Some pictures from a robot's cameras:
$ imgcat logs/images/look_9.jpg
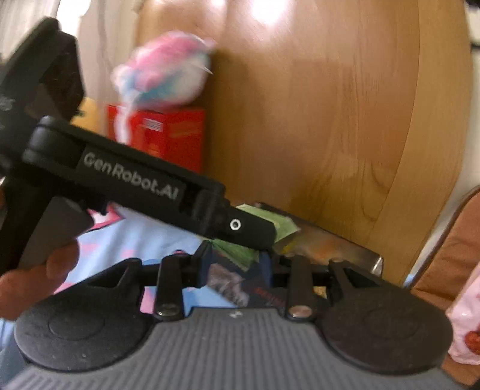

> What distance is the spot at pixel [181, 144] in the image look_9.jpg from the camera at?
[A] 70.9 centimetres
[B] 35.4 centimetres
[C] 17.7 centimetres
B
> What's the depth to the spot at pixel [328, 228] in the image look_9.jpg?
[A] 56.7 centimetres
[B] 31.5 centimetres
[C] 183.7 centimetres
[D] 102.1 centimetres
B
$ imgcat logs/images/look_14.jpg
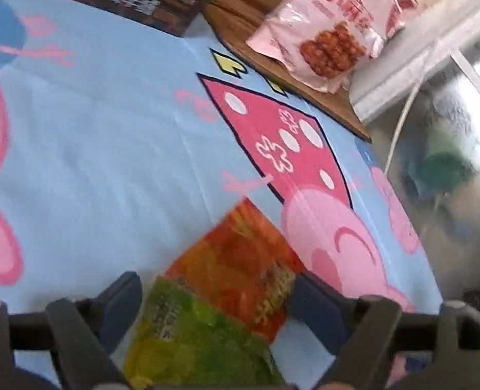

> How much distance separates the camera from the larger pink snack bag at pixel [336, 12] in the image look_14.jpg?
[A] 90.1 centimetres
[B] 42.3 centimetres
B
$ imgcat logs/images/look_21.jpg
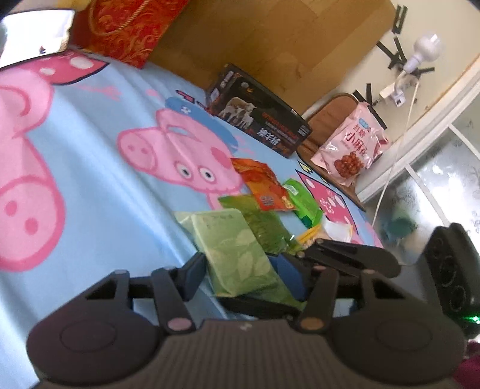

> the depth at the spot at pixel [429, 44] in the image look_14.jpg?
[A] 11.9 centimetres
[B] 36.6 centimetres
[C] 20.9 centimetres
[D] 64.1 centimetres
D
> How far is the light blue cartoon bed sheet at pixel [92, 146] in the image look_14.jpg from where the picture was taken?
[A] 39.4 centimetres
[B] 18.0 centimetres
B
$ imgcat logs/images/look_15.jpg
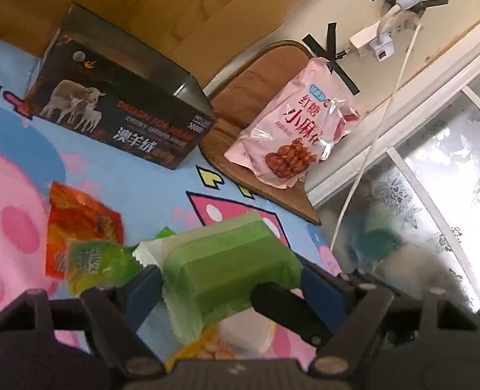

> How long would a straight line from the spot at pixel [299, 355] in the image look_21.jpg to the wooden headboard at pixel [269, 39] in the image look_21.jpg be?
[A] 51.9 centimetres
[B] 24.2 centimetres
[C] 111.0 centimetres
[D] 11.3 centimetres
A
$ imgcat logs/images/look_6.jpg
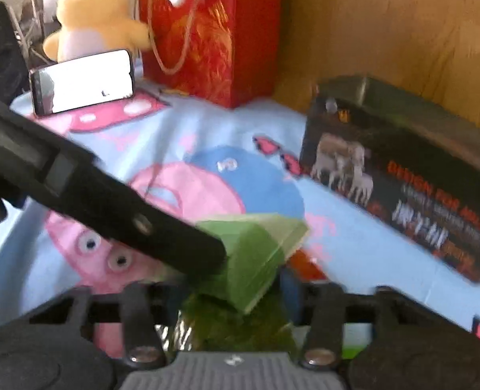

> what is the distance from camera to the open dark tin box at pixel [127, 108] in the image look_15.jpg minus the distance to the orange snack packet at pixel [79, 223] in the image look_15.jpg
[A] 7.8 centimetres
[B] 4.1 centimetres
A
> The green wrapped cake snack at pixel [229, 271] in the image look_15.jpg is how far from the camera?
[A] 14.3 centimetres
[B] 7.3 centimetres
A
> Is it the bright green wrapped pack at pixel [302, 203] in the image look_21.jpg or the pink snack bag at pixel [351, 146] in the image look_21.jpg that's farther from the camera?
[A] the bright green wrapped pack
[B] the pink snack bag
B
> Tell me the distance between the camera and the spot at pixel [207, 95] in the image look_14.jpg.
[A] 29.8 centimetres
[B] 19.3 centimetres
A
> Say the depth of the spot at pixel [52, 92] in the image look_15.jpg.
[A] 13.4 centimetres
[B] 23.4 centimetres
B
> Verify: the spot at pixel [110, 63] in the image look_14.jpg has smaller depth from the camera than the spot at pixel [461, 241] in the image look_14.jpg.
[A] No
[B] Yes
B
